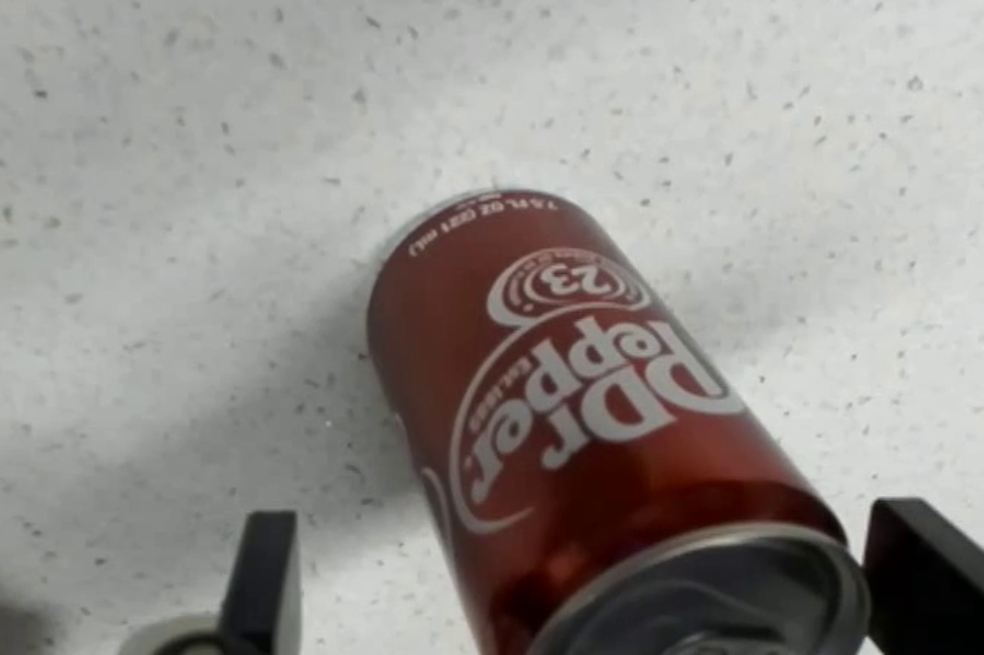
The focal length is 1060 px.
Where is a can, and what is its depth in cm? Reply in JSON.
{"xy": [652, 561], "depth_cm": 14.0}
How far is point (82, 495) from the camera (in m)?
0.240
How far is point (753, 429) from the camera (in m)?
0.156
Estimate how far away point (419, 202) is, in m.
0.212
